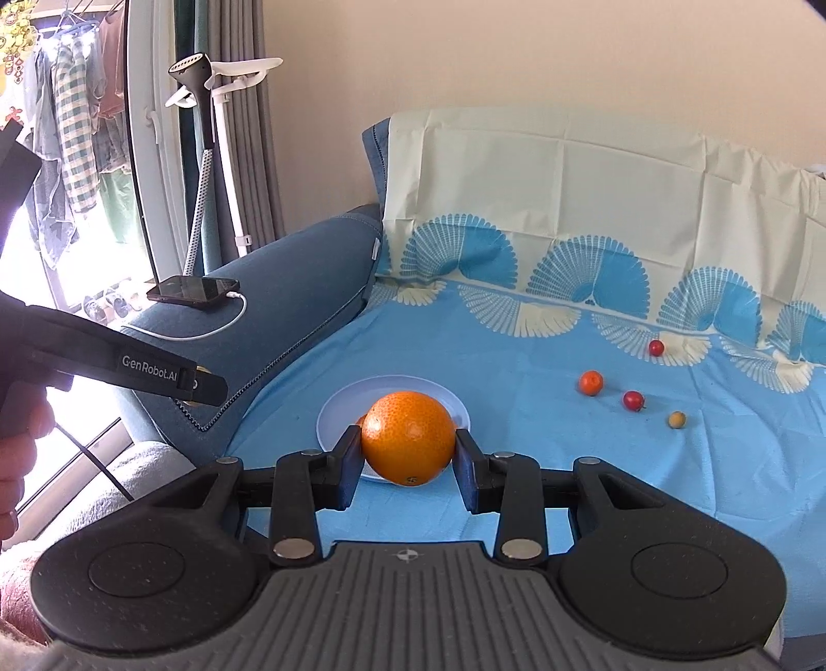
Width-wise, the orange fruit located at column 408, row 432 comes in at 31 mm.
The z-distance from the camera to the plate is 534 mm.
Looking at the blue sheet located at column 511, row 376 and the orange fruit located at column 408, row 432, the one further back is the blue sheet.
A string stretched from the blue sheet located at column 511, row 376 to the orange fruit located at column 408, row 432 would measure 507 mm.
